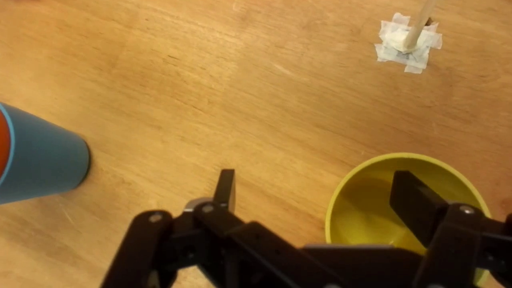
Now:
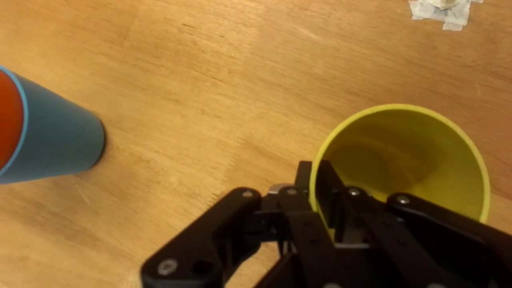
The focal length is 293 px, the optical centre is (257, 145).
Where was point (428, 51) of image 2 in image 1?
[391, 90]
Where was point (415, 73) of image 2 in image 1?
[378, 111]
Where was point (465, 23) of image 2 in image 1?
[424, 67]
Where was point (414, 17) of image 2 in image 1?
[379, 59]
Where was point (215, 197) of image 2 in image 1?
hidden
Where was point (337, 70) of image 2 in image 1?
[308, 104]
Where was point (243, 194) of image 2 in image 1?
on the gripper
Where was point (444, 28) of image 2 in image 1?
[405, 70]
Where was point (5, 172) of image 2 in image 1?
out of view
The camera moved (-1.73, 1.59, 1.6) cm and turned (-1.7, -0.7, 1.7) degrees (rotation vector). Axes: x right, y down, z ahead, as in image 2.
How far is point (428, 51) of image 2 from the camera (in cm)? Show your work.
Match in image 1: (391, 90)
Lens distortion: small
Corrected for the turn = (391, 90) rotated by (1.7, 0.7, -1.7) degrees = (394, 77)
Disparity in x = 394 - 428 = -34 px
Pixels from centre = 394 - 257 = 137 px
Depth = (focal length × move right - pixels from centre × move ahead) / disparity = (293 × (-1.73) - 137 × 1.6) / (-34) = (-506.89 - 219.2) / (-34) = -726.09 / (-34) = 21.4 cm
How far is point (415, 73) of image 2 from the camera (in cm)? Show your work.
Match in image 1: (378, 111)
Lens distortion: small
Corrected for the turn = (378, 111) rotated by (1.7, 0.7, -1.7) degrees = (382, 98)
Disparity in x = 382 - 415 = -33 px
Pixels from centre = 382 - 257 = 125 px
Depth = (focal length × move right - pixels from centre × move ahead) / disparity = (293 × (-1.73) - 125 × 1.6) / (-33) = (-506.89 - 200) / (-33) = -706.89 / (-33) = 21.4 cm
